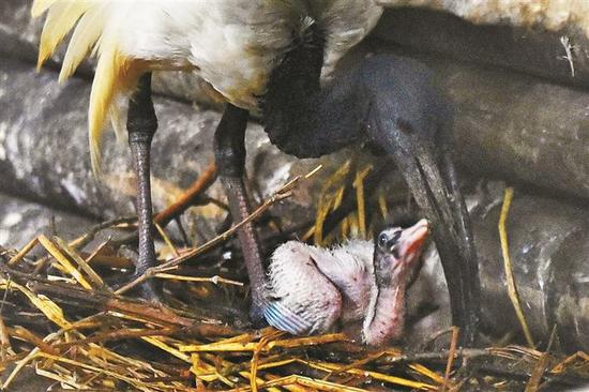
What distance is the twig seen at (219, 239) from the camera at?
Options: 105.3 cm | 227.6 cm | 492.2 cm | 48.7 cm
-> 105.3 cm
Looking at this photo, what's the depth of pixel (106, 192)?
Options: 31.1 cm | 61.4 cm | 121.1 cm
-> 121.1 cm
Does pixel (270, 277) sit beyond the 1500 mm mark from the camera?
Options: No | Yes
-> No
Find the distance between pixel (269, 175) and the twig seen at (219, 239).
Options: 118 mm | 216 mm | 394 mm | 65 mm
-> 118 mm
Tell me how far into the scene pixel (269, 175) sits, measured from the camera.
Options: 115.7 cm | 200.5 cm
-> 115.7 cm
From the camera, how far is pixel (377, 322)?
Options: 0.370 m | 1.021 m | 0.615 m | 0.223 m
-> 1.021 m
